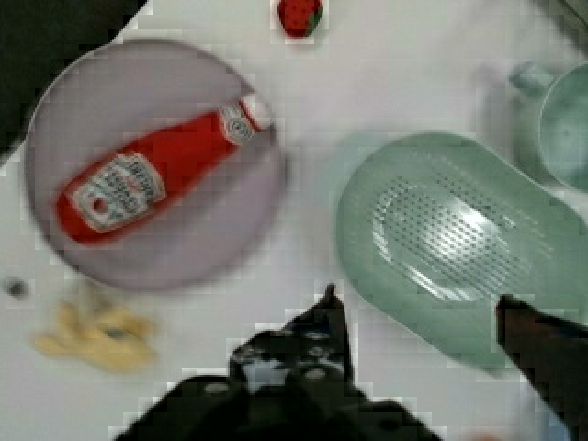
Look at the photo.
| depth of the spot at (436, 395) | 58.2 centimeters |
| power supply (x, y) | Power supply not visible |
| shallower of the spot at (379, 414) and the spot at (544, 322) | The spot at (379, 414) |
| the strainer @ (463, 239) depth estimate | 54.5 centimeters |
